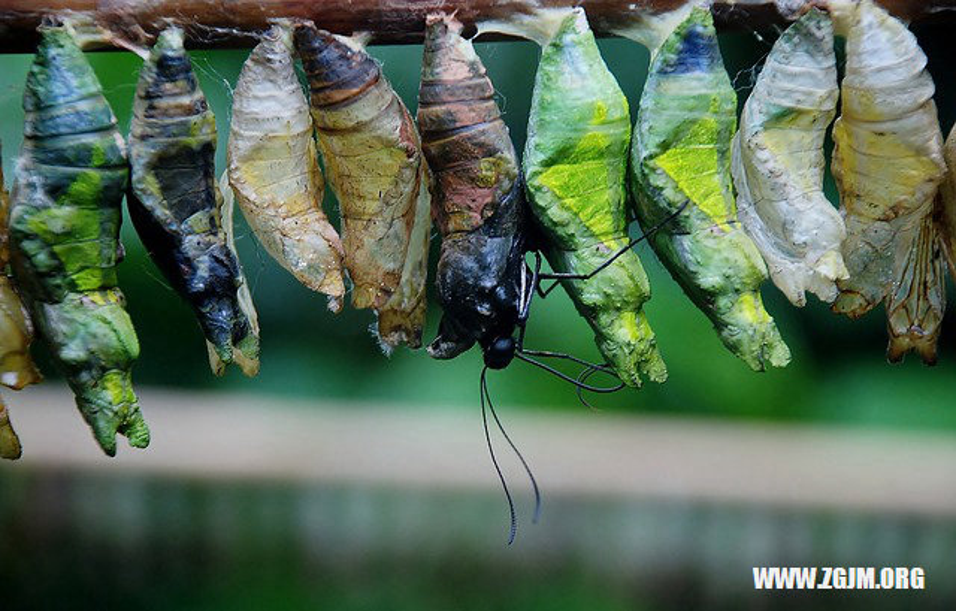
What does the pale white chrysalis at (792, 162) measure across?
=> Around 0.9cm across.
What does the dark chrysalis at (472, 197) measure across?
=> Around 0.9cm across.
What does the pupa shell at (76, 235) measure across?
=> Around 1.1cm across.
Sanity check: how long is the pale white chrysalis at (792, 162) really?
=> Approximately 2.8cm.
What is the depth value of the pupa shell at (76, 235)?
=> Roughly 15.2cm from the viewpoint.
Check the length of the dark chrysalis at (472, 197).
=> Approximately 3.5cm.
